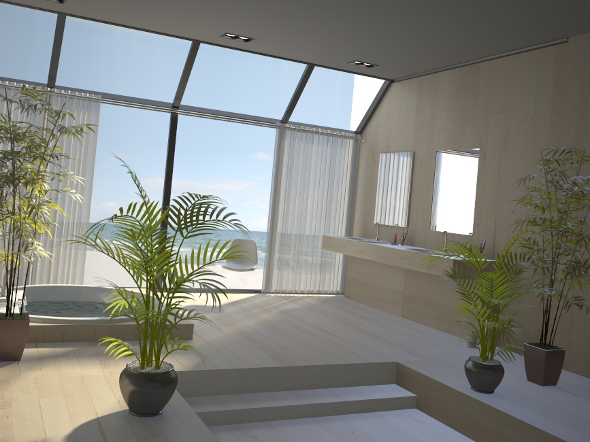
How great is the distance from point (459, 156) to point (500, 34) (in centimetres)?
144

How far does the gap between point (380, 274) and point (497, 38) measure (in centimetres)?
300

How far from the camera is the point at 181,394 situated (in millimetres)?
3968

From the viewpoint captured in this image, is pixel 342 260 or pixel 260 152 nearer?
pixel 342 260

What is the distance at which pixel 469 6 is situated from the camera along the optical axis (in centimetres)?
449

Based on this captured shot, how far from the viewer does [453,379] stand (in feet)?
14.3

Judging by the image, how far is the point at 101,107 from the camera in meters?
16.2

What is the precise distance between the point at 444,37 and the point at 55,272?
4520mm

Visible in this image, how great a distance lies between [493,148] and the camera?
5766 mm

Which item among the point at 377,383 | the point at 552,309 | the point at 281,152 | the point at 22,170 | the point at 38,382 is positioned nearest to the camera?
the point at 38,382

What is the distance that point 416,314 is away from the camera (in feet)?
21.2

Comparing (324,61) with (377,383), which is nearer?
(377,383)

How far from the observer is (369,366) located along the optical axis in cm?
461

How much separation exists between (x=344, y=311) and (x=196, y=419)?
3.74 metres

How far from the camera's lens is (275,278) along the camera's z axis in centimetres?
742

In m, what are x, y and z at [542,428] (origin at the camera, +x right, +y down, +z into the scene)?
(1.41, 1.18, 3.50)

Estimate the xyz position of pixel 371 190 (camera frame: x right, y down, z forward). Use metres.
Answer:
(0.96, -0.39, 7.61)

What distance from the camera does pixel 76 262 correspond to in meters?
6.35

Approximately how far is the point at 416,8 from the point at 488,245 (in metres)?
2.38

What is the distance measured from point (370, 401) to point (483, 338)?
90 centimetres

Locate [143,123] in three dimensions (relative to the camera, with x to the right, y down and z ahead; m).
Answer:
(-4.25, -2.73, 16.71)

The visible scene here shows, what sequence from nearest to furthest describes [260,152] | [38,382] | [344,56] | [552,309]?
[38,382], [552,309], [344,56], [260,152]
